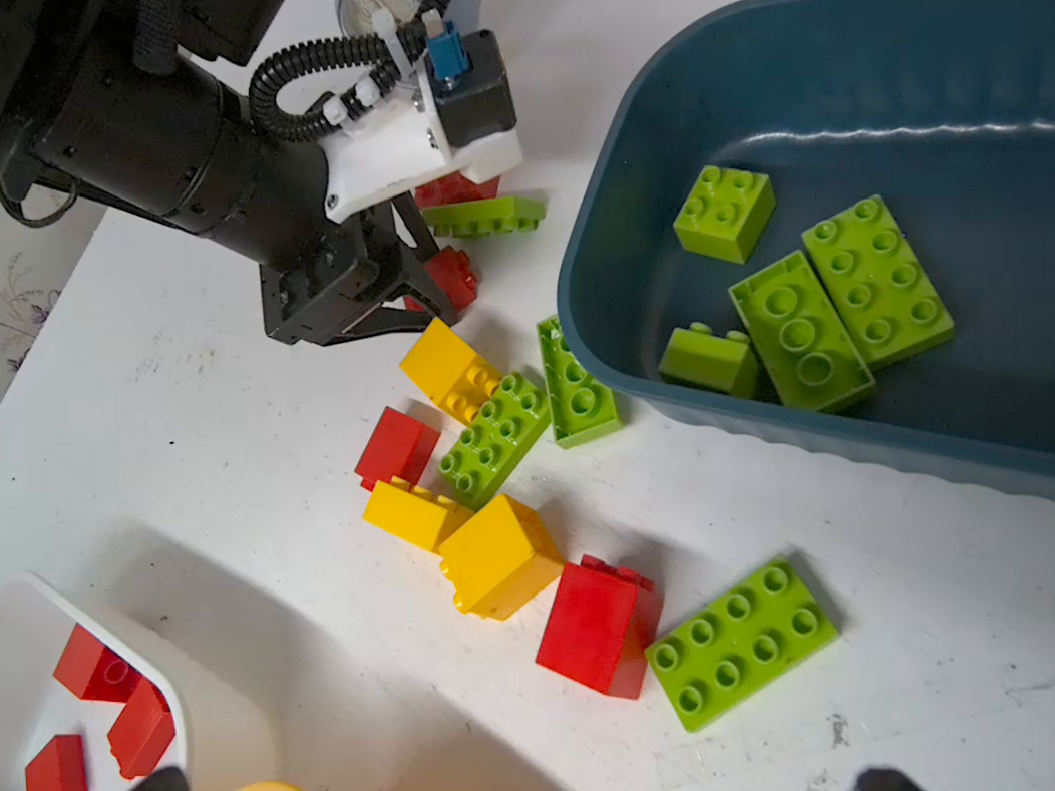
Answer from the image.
Prompt: Always grabbing the leftmost remaining item in view, which of the red lego located at <601, 629> or the lime brick located at <815, 365> gets picked second?
Response: The lime brick.

Prompt: Scrolling through this picture from its upper end, which of the lime brick located at <815, 365> or the green brick located at <761, 629> do you come across first?
Response: The lime brick.

Prompt: Starting above the green brick located at <761, 629>, does the gripper need to move right in the image to reach the red lego located at <601, 629>?
Response: No.

Prompt: If you read the photo like a line of Hebrew text, does the lime brick located at <815, 365> come before or after the middle?
Response: Before.

Prompt: If the photo were read like a map with north at the top, which of the lime brick located at <815, 365> or the red lego located at <601, 629> would be further north?
Response: The lime brick.

